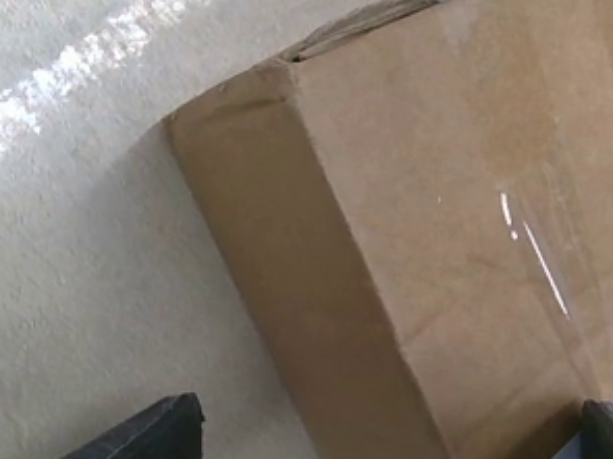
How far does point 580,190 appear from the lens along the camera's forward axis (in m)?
0.141

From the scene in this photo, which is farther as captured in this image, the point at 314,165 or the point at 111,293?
the point at 111,293

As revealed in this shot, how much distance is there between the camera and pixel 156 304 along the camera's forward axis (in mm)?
181

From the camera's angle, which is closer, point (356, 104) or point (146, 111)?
point (356, 104)

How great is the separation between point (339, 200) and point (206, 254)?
71 mm

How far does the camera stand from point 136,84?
181mm

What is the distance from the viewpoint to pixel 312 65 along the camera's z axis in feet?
0.391

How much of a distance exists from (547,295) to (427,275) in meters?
0.026

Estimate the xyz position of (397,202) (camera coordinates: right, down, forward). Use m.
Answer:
(0.014, -0.004, 0.125)

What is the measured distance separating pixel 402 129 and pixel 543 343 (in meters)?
0.046

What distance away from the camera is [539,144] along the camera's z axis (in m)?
0.137

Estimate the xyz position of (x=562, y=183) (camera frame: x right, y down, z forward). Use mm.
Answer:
(45, -8, 139)

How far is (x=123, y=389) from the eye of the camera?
0.178 meters

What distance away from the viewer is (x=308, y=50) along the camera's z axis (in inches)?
4.75

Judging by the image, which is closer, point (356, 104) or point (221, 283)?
point (356, 104)

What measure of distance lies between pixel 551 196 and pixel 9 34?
0.363ft

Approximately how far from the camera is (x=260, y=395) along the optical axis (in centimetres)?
19.0

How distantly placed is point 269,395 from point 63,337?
0.047 m

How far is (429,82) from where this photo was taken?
0.127 meters

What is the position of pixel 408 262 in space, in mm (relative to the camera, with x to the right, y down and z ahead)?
(16, 5, 126)
